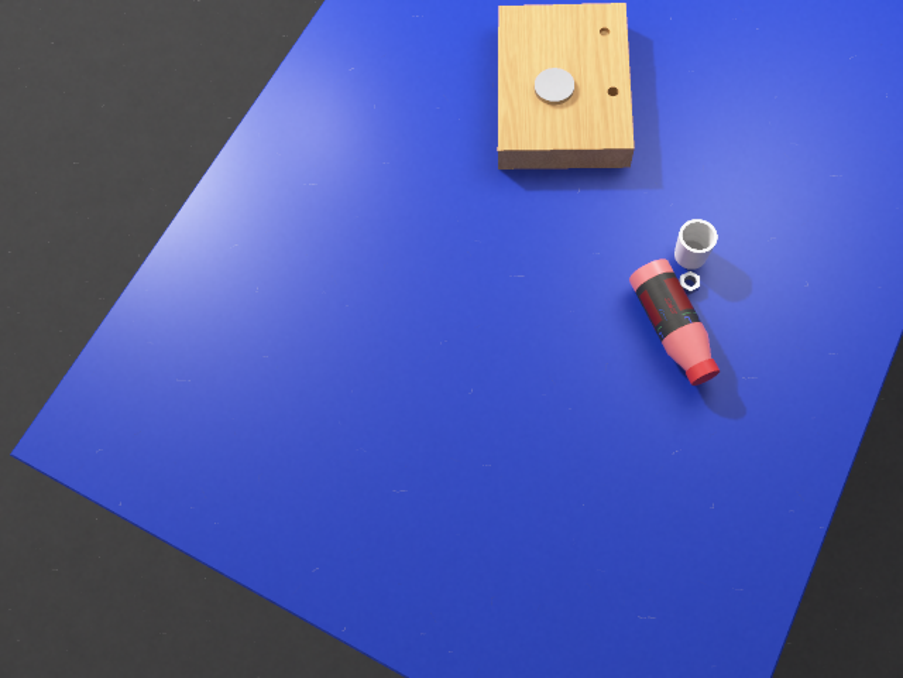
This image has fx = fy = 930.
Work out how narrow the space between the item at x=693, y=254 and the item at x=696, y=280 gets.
about 0.7 cm
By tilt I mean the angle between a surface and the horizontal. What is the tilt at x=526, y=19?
about 0°
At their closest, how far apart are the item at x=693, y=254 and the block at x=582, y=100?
about 10.2 cm
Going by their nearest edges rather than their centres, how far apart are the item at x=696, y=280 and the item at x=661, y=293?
about 0.7 cm
